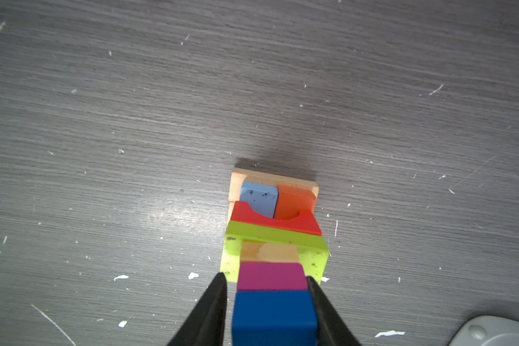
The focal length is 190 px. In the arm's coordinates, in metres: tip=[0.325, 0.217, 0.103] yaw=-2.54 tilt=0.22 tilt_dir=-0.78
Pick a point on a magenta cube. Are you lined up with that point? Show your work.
Magenta cube: pixel (260, 275)
Going straight down, the gripper lands at: (269, 206)
Offset right in the picture ≈ -0.002 m
Offset up in the picture ≈ 0.011 m (as if seen from straight overhead; perspective puts the point's pixel below the landing spot)
Picture right, in the arm's axes = (cos(yaw), sin(yaw)) = (cos(-2.54), sin(-2.54)) = (-0.824, -0.566)
Picture up, in the arm's axes = (-sin(yaw), cos(yaw)) = (0.566, -0.824)
Move = offset right × picture right + offset up × picture up = -0.002 × (-0.824, -0.566) + 0.011 × (0.566, -0.824) = (0.008, -0.008) m
Target = tip + move = (0.325, 0.217) + (0.008, -0.008) = (0.333, 0.209) m
Length of the move = √(0.008² + (-0.008)²) = 0.011 m
Lined up (within 0.02 m)? 0.011 < 0.02, so yes
